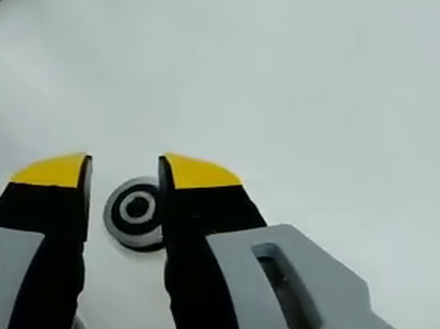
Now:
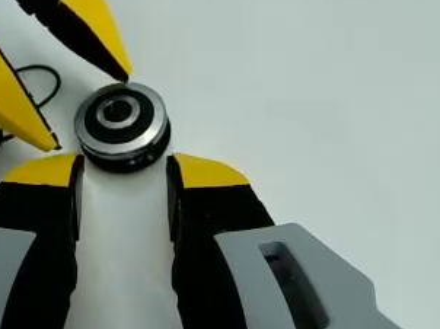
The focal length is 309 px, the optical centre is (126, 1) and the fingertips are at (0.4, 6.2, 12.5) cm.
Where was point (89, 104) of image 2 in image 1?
[113, 200]
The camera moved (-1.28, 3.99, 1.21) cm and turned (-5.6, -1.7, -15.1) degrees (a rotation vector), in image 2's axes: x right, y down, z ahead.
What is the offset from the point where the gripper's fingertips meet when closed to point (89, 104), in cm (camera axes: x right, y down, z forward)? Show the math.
Match in image 1: (113, 200)
Lens distortion: too large to triangulate
Depth by eye ≈ 13.7 cm
Right of the camera = (x - centre x) × depth / focal length = (89 - 126) × 13.7 / 309 = -1.6 cm
Down from the camera = (y - centre y) × depth / focal length = (104 - 1) × 13.7 / 309 = 4.6 cm
Offset = (right, down, depth) - fingertips = (-1.6, 4.6, 13.7) - (0.4, 6.2, 12.5) = (-2.0, -1.6, 1.2) cm
Between the fingers? maybe
